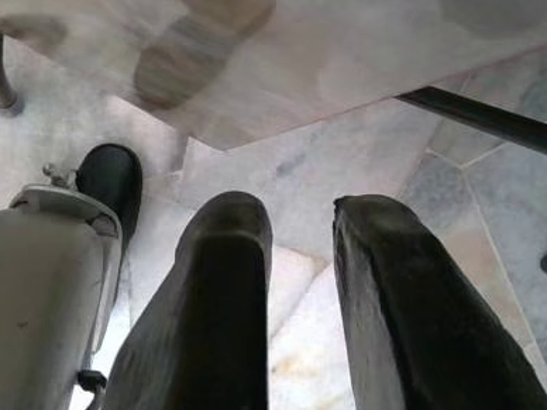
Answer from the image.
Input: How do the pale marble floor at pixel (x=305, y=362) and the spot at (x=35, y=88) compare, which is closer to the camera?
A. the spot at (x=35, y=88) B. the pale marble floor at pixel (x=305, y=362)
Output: A
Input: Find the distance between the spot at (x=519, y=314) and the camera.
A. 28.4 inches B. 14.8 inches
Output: A
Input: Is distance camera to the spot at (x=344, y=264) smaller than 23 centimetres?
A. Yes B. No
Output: A
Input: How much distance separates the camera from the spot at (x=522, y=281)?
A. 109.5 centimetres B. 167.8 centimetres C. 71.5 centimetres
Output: C
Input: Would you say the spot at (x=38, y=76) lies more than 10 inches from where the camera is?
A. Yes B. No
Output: A
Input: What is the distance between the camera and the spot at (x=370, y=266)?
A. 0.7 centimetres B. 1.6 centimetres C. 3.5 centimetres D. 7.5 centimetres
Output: D
